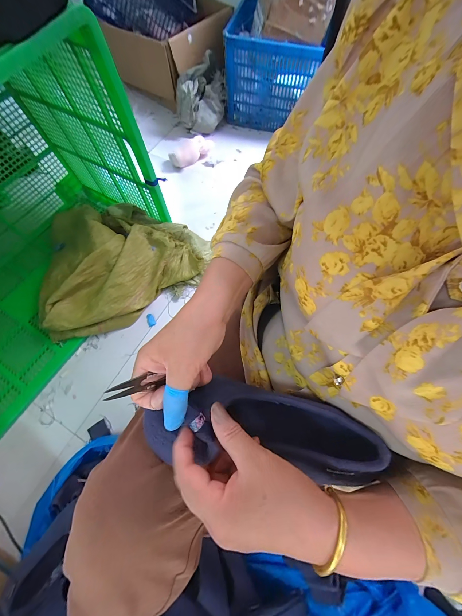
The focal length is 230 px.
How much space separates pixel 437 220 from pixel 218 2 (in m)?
1.832

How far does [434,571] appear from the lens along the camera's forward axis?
0.164 meters

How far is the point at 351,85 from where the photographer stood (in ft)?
0.551

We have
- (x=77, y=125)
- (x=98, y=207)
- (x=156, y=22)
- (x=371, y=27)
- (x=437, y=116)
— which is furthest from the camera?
(x=156, y=22)

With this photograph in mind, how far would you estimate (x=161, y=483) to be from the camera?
229 mm

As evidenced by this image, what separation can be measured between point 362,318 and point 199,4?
1.694m

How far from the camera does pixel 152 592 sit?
249mm

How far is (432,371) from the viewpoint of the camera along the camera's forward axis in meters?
0.158

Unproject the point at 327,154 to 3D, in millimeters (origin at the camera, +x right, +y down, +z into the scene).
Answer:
(79, -126, 192)

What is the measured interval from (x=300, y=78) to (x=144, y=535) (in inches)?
64.11

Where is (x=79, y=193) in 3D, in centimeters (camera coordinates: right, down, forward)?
(-73.2, -55.5, 113.1)

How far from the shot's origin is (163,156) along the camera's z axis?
1.278 m

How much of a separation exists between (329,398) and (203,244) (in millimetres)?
883

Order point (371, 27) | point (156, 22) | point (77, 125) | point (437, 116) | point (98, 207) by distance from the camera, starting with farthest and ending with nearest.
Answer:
point (156, 22)
point (98, 207)
point (77, 125)
point (371, 27)
point (437, 116)

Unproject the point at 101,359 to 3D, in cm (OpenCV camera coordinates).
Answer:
(-48.8, 19.6, 88.3)

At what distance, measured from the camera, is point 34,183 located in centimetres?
97.6

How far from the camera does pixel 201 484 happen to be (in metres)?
0.185

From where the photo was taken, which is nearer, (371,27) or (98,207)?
(371,27)

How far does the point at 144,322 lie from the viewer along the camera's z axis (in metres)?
0.918

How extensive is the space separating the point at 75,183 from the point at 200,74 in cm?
85.5

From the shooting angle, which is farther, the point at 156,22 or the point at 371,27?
the point at 156,22

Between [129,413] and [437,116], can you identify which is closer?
[437,116]

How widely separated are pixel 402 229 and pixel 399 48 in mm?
117
